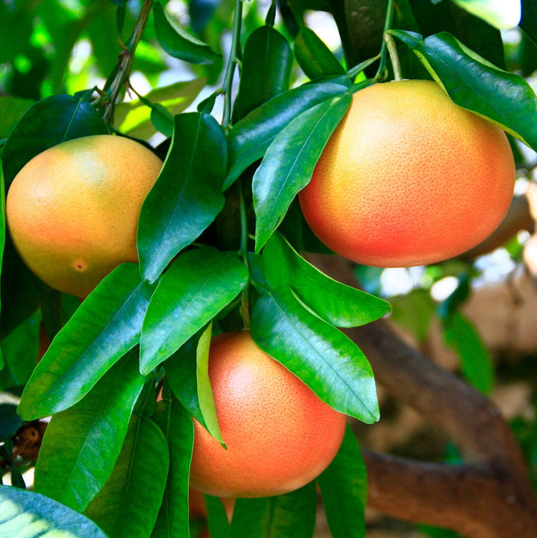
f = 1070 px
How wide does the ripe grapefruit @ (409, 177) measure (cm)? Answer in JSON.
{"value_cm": 12}
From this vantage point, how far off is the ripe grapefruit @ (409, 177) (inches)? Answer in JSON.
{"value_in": 23}
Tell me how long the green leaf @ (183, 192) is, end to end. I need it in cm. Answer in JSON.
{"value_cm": 10}
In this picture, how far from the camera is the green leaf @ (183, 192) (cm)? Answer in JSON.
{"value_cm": 60}
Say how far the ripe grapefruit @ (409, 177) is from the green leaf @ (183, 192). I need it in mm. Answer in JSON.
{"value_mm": 127}
